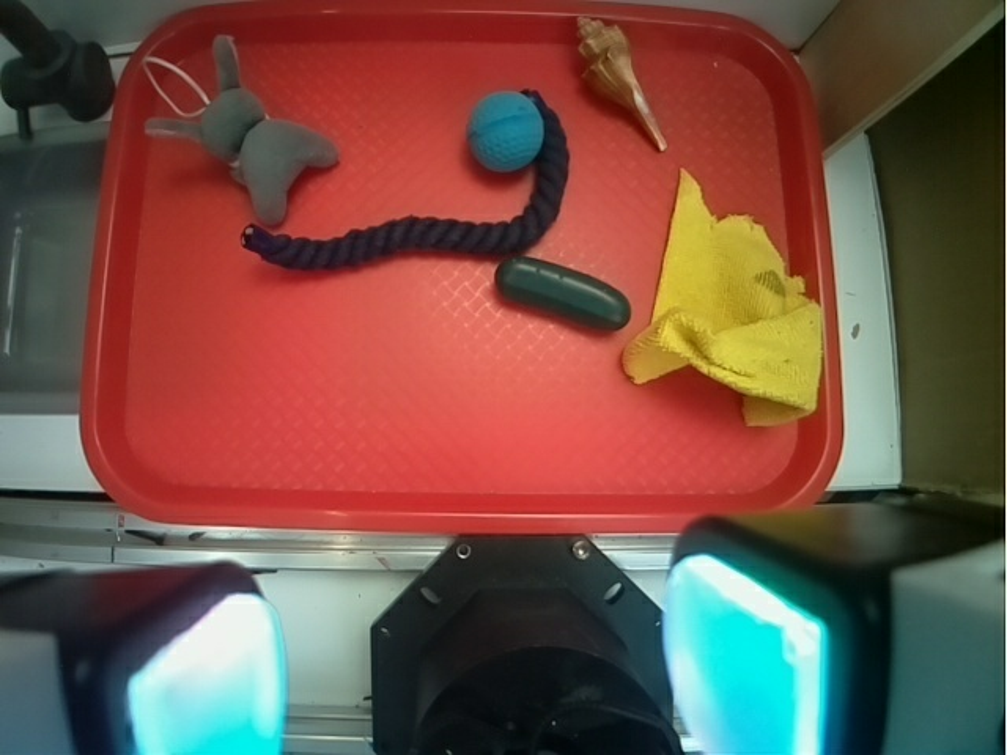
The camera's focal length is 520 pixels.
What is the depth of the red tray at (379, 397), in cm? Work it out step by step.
Physical size ≈ 40.6 cm
Edges: (95, 266), (831, 266)
Apparent size = 831 - 95 = 736 px
Distance from the camera = focal length · physical size / apparent size = 520 · 40.6 / 736 = 28.7 cm
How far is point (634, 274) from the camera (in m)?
0.288
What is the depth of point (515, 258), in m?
0.270
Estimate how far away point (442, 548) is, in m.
0.274
